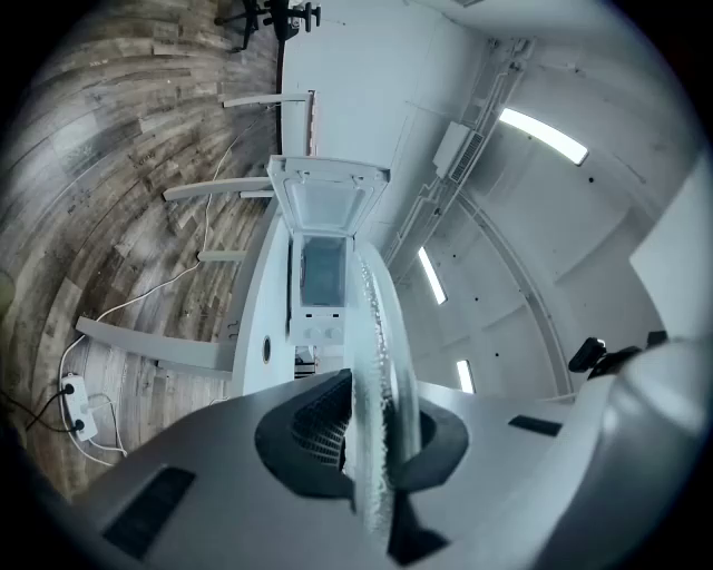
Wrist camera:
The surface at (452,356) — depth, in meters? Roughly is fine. About 3.17 m
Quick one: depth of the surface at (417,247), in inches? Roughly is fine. About 149 in
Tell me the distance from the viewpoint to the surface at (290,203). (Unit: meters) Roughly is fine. About 0.39 m
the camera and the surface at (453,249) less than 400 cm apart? Yep
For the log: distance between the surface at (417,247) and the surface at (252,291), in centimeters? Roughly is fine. About 394 cm
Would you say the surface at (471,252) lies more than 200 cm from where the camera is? Yep
